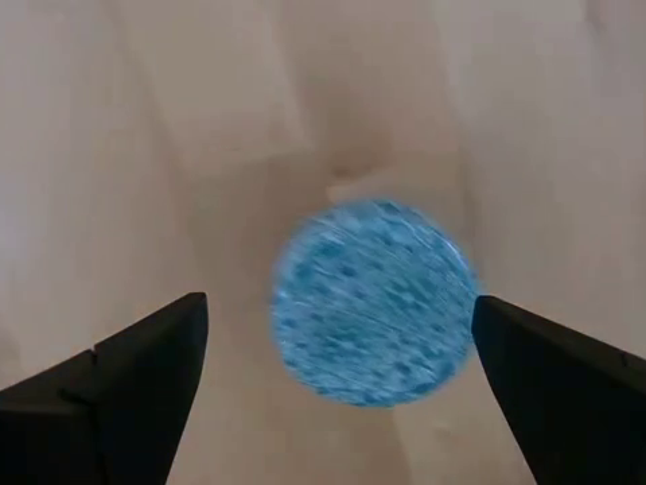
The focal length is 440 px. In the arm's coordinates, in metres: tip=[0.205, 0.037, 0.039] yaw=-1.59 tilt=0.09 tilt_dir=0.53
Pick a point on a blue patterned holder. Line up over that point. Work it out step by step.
Blue patterned holder: pixel (374, 275)
Where the gripper would land: (344, 292)
Offset right in the picture: about 0.008 m
Offset up in the picture: about 0.005 m
Picture right, in the arm's axes = (cos(yaw), sin(yaw)) = (cos(-1.59), sin(-1.59)) = (-0.019, -1.000)
Picture up, in the arm's axes = (-sin(yaw), cos(yaw)) = (1.000, -0.019)
Move = offset right * picture right + offset up * picture up = 0.008 * (-0.019, -1.000) + 0.005 * (1.000, -0.019) = (0.005, -0.008) m
Goal = tip + move = (0.205, 0.037) + (0.005, -0.008) = (0.210, 0.029) m
Distance to move = sqrt(0.005^2 + (-0.008)^2) = 0.009 m
Lined up before moving (within 0.02 m)? 0.009 < 0.02, so yes
